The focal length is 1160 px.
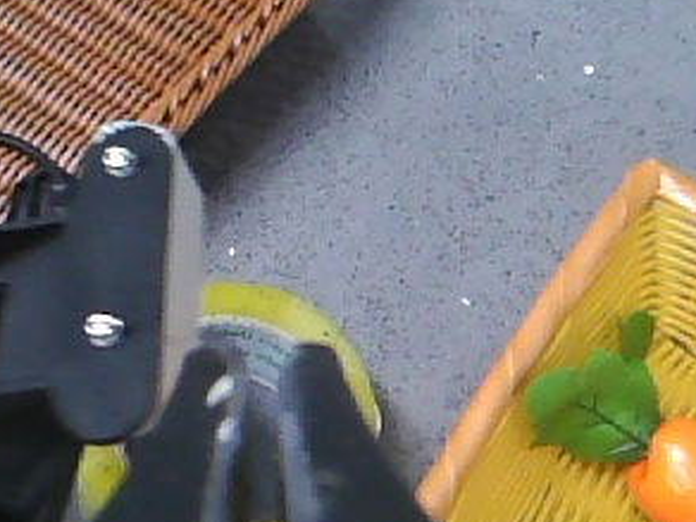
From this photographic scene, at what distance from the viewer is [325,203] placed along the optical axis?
526 mm

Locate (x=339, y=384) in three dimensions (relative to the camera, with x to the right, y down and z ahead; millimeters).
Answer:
(-1, 11, 104)

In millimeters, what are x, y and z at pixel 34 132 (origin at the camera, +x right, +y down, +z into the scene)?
(-140, -57, 510)

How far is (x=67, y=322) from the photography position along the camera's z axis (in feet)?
0.85

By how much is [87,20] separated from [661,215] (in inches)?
10.82

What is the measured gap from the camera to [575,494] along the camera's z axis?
18.25 inches

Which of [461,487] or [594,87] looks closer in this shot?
[461,487]

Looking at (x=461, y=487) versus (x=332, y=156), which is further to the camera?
(x=332, y=156)

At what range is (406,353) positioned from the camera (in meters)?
0.50

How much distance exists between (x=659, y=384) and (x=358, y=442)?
0.41 metres

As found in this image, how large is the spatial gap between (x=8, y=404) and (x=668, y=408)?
29.9 cm

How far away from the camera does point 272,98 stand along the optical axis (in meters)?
0.55

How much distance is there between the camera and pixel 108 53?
1.759ft

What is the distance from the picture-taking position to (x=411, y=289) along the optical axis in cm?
51.1

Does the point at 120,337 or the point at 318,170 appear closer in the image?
the point at 120,337

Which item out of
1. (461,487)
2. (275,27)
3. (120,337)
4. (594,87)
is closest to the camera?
(120,337)

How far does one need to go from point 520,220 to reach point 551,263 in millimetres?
24

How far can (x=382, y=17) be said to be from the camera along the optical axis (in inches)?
23.04

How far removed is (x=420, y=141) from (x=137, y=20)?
0.486ft

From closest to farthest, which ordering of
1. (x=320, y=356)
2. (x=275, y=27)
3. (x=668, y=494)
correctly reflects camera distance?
1. (x=320, y=356)
2. (x=668, y=494)
3. (x=275, y=27)

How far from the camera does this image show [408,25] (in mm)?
585

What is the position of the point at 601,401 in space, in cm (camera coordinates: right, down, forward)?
(9.1, 5.0, 44.3)

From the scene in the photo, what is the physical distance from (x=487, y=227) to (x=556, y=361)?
0.11 m
